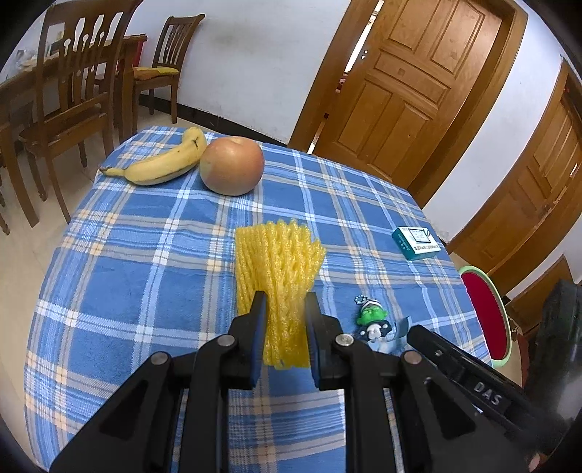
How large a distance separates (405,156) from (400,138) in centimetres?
13.3

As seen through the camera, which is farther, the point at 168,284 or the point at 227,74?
the point at 227,74

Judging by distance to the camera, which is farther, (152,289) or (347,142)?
(347,142)

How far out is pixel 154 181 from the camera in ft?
0.67

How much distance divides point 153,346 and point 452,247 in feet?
5.78

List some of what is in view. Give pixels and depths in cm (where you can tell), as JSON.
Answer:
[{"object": "toy", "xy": [371, 317], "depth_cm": 17.7}, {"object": "banana", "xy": [160, 164], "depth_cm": 20.0}, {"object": "yellow foam fruit net", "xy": [278, 262]}, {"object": "blue checked tablecloth", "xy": [146, 255], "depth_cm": 16.1}, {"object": "apple", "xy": [233, 166], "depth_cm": 20.5}]

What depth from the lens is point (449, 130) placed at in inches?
40.26

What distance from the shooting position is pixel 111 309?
12.1 cm

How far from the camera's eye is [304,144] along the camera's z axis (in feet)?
4.63

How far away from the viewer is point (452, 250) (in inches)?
52.31

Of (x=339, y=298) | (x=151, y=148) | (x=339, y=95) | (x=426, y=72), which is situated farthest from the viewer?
(x=339, y=95)

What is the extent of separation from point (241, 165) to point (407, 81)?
60.03 inches

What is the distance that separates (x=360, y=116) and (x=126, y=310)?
167.7cm

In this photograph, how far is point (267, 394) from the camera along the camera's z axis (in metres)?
0.13

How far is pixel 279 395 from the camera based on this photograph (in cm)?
12.9

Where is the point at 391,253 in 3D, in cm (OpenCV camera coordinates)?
(13.9, 1.7, 27.9)

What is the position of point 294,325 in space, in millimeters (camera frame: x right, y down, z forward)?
(3, 41, 104)

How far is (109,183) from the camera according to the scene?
7.48 inches
